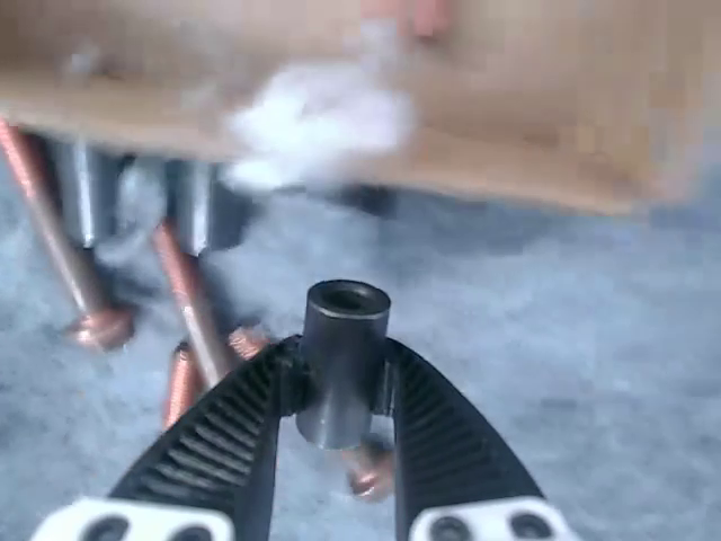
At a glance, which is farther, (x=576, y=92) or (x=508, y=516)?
(x=576, y=92)

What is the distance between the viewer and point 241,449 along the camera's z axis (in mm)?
93

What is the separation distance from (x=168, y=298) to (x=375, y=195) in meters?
0.074

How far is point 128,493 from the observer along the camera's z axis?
79mm

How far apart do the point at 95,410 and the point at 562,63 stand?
18.4 centimetres

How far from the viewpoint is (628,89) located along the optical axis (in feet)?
0.431

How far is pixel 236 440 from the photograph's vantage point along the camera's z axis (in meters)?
0.094

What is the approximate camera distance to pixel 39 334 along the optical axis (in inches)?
6.62

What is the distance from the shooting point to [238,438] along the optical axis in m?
0.094

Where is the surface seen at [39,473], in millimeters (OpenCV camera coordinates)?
(-125, 77, 191)

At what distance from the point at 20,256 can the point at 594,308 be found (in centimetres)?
17.8

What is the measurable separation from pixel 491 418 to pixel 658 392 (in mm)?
55

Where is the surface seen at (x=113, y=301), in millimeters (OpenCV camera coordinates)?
(-82, 10, 163)

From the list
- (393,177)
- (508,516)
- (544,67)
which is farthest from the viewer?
(544,67)

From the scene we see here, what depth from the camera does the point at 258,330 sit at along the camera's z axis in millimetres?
163

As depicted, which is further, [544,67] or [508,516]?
[544,67]

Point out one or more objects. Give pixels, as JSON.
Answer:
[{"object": "cardboard box", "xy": [541, 170]}]

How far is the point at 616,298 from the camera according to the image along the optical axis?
0.509ft
